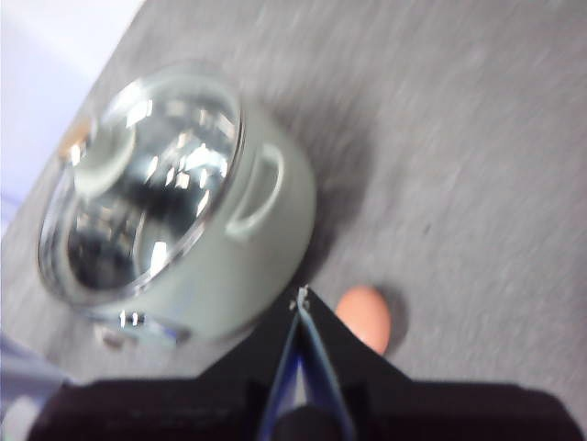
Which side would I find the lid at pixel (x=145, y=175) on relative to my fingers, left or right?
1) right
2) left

2

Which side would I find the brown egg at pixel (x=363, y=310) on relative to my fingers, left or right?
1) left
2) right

2

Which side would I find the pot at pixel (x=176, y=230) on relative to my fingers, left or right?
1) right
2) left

2

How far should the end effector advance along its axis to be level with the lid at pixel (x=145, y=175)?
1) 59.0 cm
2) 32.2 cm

2

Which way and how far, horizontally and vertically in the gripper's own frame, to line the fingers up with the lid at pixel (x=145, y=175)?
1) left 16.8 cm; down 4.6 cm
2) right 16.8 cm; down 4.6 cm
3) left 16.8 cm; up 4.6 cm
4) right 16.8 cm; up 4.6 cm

1

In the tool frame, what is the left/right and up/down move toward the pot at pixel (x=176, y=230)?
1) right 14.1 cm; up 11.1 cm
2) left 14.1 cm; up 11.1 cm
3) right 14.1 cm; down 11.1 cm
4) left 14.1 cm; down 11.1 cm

4

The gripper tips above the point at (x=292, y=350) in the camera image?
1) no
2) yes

2

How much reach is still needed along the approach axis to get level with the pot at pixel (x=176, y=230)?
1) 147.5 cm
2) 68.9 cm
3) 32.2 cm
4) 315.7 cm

3

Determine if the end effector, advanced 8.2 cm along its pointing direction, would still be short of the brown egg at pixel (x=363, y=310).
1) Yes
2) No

1

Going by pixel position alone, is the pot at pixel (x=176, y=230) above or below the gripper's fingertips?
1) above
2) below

1

